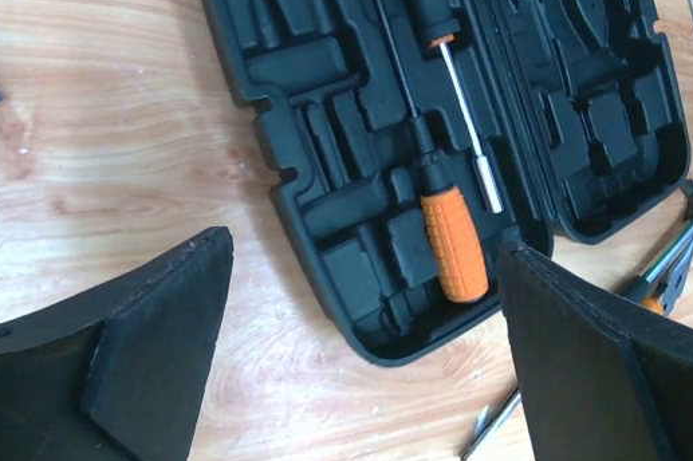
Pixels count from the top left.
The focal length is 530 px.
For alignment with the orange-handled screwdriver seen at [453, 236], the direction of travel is right.
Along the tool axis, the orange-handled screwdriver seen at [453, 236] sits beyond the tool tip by 0.074 meters.
